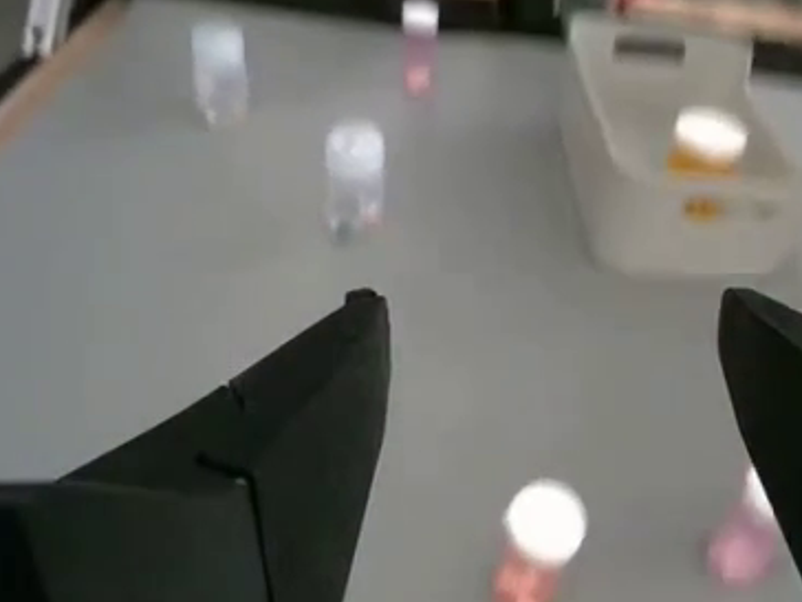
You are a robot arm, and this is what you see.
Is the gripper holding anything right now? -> No, the gripper is open and isn't holding anything.
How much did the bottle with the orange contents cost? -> I can't tell from the photo.
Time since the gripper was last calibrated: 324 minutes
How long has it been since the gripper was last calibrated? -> 324 minutes
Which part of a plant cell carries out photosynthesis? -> The chloroplast
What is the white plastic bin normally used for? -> It is normally used for storing or carrying small items.
From the tips of the fingers, how far is it to the white-capped bottle near (543, 532) in mm? -> 151
